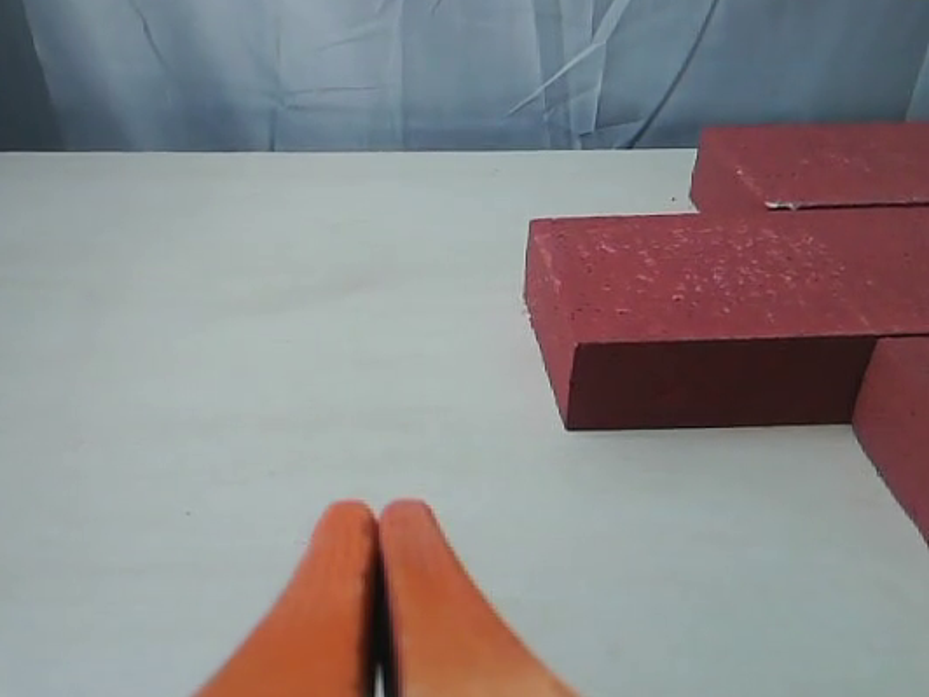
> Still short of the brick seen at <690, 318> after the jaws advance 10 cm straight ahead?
Yes.
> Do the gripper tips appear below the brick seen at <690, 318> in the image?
Yes.
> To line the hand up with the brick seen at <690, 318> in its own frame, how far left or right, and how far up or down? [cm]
The gripper should go 14.2 cm to the right and 5.4 cm down.
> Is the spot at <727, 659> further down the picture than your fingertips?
Yes.
